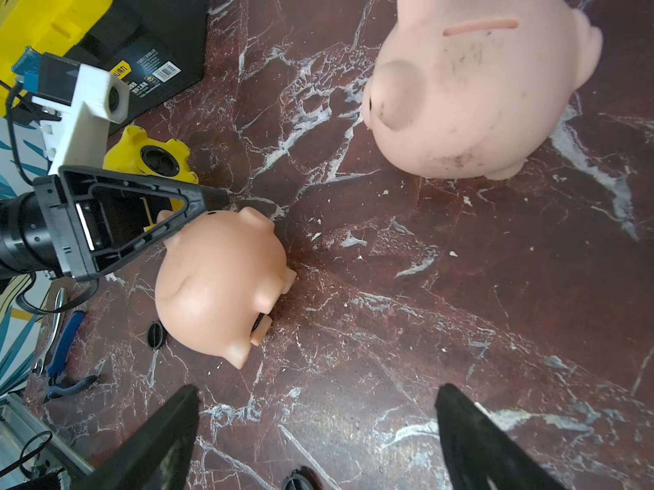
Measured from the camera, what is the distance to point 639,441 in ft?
0.530

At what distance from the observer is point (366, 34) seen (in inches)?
11.48

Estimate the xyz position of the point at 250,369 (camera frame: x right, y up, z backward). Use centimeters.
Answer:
(-8.0, -12.1, -28.4)

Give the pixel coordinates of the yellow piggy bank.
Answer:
(123, 149)

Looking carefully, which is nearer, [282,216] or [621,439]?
[621,439]

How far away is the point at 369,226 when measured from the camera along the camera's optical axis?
9.97 inches

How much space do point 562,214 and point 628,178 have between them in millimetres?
39

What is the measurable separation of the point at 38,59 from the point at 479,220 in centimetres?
55.3

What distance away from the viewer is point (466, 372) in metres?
0.202

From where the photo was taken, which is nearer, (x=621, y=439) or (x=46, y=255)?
(x=621, y=439)

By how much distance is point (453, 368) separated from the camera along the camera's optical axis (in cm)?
20.6

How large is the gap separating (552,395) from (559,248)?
8.8 centimetres

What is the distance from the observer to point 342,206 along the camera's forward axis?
0.269m

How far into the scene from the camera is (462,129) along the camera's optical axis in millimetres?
151

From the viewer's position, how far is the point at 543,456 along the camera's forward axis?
0.177 meters

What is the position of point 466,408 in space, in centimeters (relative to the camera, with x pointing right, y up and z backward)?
(4.0, -4.4, -8.2)

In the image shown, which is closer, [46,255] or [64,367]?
[46,255]

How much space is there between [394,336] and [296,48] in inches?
12.87
